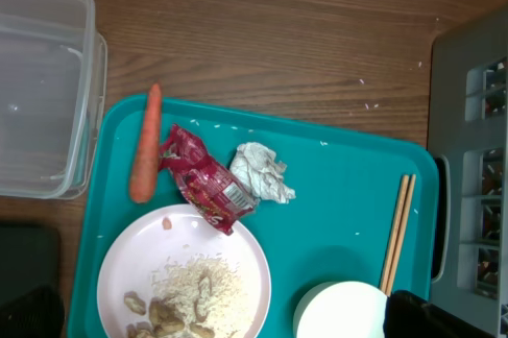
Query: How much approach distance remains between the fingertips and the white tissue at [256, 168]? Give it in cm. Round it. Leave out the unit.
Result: 26
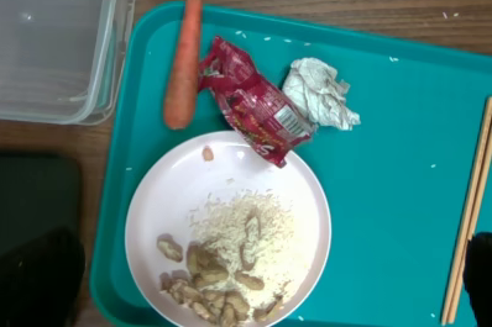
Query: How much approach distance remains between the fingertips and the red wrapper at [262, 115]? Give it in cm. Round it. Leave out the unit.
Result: 26
